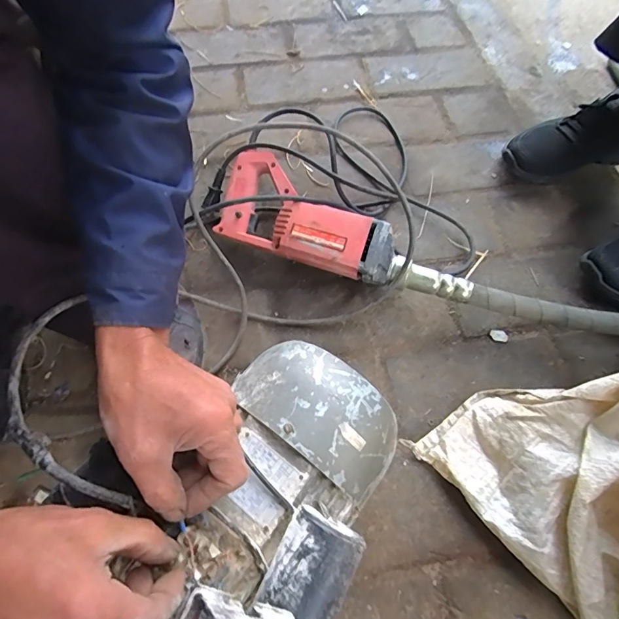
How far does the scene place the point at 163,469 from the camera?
0.922 feet

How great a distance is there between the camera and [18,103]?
0.267m

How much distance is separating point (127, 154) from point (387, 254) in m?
0.354

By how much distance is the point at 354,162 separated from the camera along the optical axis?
73.6 cm

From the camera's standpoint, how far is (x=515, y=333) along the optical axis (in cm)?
59.4

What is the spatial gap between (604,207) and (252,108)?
0.641m

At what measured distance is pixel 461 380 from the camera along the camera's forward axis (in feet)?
1.845

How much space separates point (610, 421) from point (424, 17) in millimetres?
958

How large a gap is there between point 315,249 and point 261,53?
22.53 inches

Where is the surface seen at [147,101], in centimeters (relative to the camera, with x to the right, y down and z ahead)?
(-11.5, -14.7, 30.1)

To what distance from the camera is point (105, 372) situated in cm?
28.2

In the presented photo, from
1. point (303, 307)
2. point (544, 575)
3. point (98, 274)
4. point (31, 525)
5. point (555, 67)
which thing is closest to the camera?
point (31, 525)

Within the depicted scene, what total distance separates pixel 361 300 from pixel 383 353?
0.087 m

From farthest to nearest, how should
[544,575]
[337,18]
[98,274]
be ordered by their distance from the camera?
1. [337,18]
2. [544,575]
3. [98,274]

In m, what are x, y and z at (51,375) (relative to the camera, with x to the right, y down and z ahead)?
(-0.342, 0.088, 0.563)

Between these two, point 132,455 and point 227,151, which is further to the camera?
point 227,151

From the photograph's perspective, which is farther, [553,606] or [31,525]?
[553,606]

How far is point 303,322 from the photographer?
0.588 m

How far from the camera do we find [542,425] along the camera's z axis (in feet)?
1.516

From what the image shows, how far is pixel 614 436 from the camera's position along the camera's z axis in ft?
1.484

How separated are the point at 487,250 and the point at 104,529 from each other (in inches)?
23.65

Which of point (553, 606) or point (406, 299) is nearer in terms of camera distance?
point (553, 606)

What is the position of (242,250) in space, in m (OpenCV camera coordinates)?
(-0.103, -0.091, 0.654)
